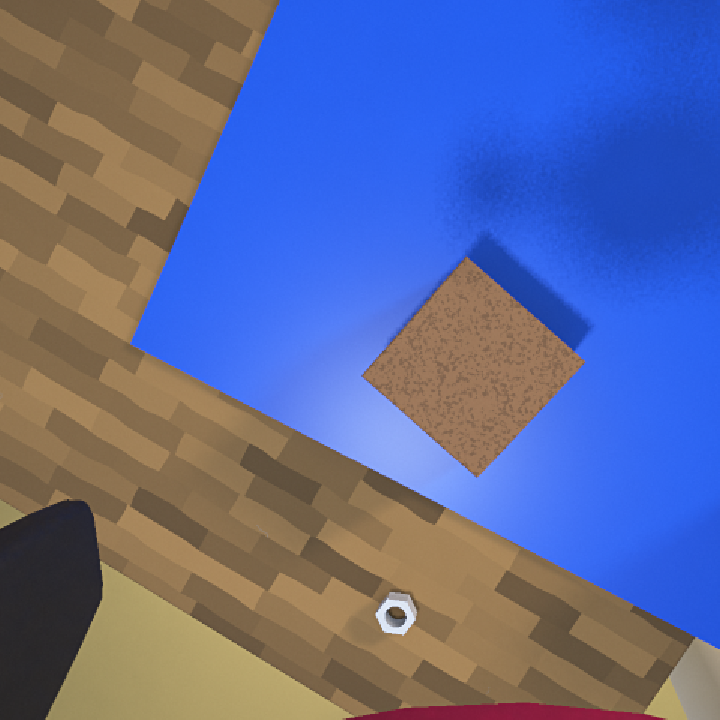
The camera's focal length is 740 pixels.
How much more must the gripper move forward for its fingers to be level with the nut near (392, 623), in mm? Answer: Still 250 millimetres.
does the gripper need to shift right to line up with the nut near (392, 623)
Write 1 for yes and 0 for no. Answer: 0
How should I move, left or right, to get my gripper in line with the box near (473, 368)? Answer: Easy: right.
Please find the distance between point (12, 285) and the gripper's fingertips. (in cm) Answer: roughly 40.2 centimetres
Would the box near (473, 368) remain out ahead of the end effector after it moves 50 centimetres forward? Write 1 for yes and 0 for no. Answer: 0
